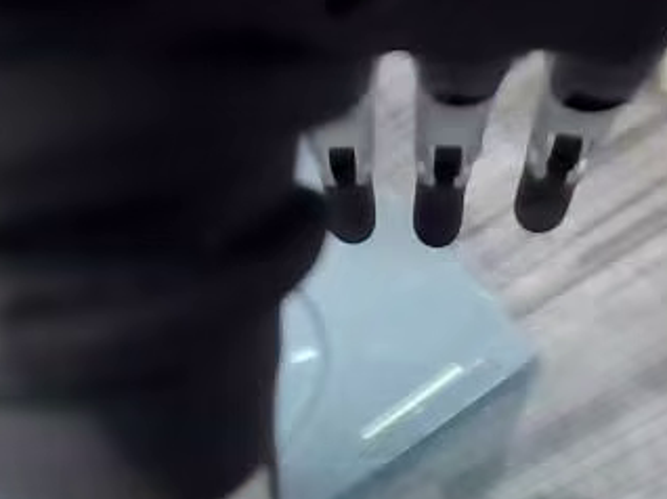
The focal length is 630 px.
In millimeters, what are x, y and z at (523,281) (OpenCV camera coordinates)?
(177, 30, 575)

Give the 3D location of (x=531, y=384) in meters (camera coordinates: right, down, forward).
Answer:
(0.178, 0.123, 0.545)

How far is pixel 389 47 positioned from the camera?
2.63 inches

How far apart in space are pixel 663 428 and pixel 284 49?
1.756ft

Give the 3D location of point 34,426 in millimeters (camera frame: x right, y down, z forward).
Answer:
(-22, 14, 51)

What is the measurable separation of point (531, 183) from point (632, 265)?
0.434m

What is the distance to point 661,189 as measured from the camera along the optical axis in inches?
21.00

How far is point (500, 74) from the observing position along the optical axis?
0.159 metres

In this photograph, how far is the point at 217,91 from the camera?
50 millimetres

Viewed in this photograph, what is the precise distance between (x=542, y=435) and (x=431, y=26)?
525 mm

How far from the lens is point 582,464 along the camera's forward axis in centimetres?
50.5

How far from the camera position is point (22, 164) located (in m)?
0.045

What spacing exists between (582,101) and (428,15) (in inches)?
2.92

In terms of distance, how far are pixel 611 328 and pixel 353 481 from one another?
283mm

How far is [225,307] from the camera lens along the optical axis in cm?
5.5

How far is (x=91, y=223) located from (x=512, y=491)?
556mm

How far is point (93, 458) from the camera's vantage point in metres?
0.053

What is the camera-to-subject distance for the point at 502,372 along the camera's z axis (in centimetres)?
53.6
